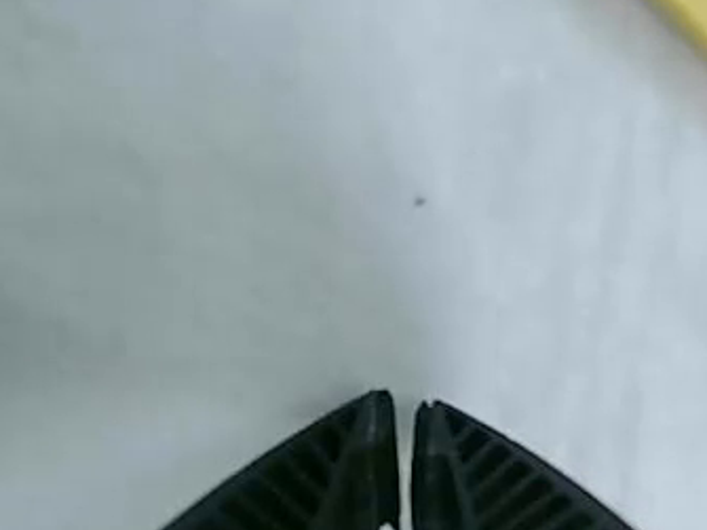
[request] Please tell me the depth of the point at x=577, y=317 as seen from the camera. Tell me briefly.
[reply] In camera coordinates, the point at x=577, y=317 has a depth of 0.117 meters.
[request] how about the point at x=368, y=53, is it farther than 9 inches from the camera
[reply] Nope
